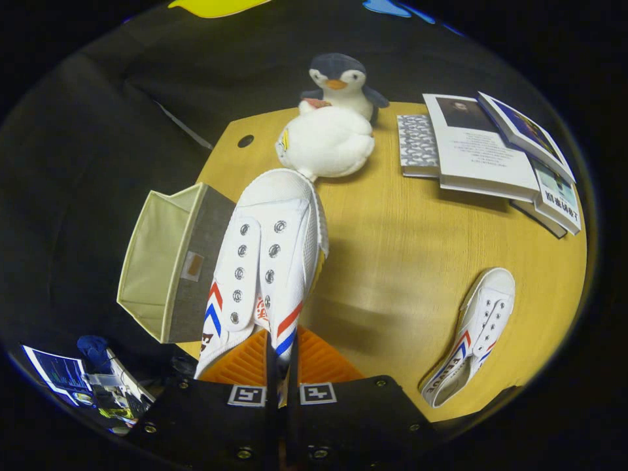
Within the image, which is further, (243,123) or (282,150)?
(243,123)

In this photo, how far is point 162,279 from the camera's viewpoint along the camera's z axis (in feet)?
1.20

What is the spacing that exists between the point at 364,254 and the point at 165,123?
40.67 inches

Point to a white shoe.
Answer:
(266, 261)

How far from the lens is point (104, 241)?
0.57m

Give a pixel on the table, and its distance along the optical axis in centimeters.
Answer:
[393, 261], 31.6 centimeters

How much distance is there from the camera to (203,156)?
3.058 ft

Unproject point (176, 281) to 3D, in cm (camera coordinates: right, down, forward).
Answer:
(-17.1, 6.7, 22.6)

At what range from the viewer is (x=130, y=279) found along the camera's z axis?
0.971 ft

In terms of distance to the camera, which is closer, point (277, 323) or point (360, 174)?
point (277, 323)

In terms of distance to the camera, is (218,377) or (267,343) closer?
(218,377)

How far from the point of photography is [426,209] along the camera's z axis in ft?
1.07

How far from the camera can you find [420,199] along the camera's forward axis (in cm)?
33.7

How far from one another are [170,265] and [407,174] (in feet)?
1.71

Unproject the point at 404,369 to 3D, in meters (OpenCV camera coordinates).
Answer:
(0.145, 0.222, 0.236)

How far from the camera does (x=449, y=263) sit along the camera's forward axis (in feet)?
0.92

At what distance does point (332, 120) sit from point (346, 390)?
38.1 centimetres

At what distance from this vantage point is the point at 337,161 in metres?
0.33

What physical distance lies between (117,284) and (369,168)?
106.3cm
